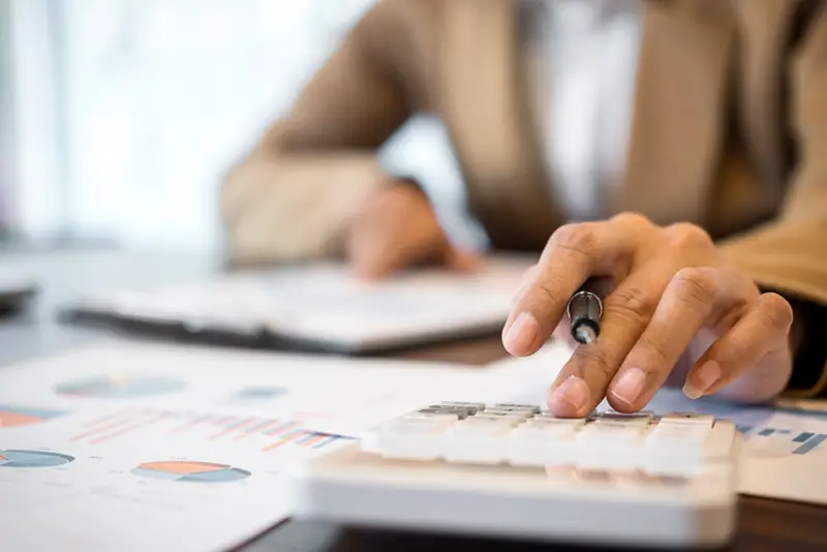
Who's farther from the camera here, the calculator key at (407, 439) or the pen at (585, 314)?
pen
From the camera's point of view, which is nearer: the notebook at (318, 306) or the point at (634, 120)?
notebook at (318, 306)
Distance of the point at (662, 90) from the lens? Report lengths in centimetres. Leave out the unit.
101.4
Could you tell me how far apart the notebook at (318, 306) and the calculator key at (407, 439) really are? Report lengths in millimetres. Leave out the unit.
362
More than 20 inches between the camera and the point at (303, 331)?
yes
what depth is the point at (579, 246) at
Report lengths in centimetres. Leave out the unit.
50.9
